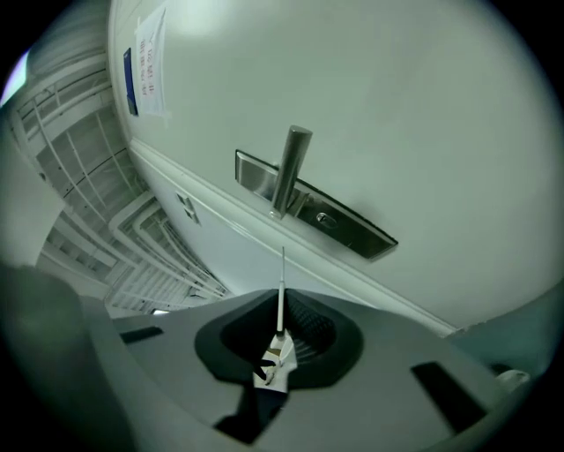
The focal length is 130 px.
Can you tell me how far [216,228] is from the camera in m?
0.55

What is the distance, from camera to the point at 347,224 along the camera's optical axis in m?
0.21

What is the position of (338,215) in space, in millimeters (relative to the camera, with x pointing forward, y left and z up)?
(204, -89, 15)

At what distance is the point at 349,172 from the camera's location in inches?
6.45

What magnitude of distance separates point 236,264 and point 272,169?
2.507ft

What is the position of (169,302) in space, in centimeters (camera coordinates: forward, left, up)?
(207.3, 242.5, -164.5)

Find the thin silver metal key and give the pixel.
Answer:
[281, 274]

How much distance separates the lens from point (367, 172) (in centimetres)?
15.1

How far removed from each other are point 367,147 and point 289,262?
0.32 metres

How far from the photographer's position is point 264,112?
15.4cm

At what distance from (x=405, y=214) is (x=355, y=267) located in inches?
6.97

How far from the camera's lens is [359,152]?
0.458 feet

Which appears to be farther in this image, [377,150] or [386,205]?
[386,205]

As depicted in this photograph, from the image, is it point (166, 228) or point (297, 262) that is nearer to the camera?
point (297, 262)

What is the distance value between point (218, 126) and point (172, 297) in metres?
3.42

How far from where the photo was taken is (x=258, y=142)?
0.632 ft

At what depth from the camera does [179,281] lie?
85.93 inches

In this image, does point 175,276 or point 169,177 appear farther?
point 175,276
